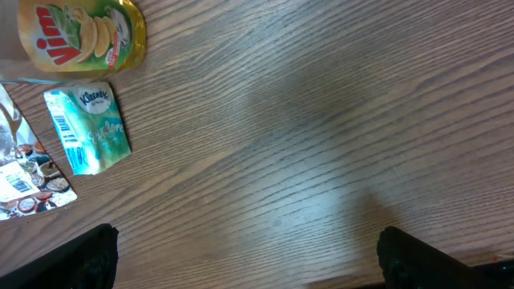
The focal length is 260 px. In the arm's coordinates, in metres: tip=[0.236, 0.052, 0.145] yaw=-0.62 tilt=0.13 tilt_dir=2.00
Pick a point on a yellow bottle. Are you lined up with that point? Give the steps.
Yellow bottle: at (70, 39)
Where the gripper would land: (275, 121)
Error right in the picture ≈ -0.119 m
Error up in the picture ≈ 0.069 m
Picture right, in the arm's axes = (cos(yaw), sin(yaw)) = (cos(-0.62), sin(-0.62)) = (0.814, -0.581)
Picture up, in the arm's axes = (-sin(yaw), cos(yaw)) = (0.581, 0.814)
Move = error right · picture right + error up · picture up = -0.119 · (0.814, -0.581) + 0.069 · (0.581, 0.814) = (-0.057, 0.125) m
Goal = tip + move = (0.236, 0.052) + (-0.057, 0.125) = (0.179, 0.177) m
Distance to move = √((-0.057)² + 0.125²) = 0.137 m
Lined up (within 0.02 m)? 0.137 ≥ 0.02, so no
